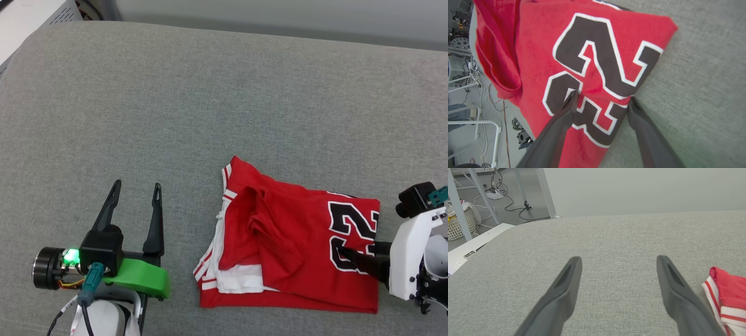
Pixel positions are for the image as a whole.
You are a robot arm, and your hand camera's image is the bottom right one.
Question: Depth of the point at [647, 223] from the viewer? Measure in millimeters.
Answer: 342 millimeters

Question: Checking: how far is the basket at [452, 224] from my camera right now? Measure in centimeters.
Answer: 105.1 centimeters

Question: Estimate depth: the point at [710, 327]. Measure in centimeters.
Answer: 6.3 centimeters

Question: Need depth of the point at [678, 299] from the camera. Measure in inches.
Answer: 3.0 inches

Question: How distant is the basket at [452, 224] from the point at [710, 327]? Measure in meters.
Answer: 1.295 meters

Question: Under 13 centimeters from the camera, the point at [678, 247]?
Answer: nope

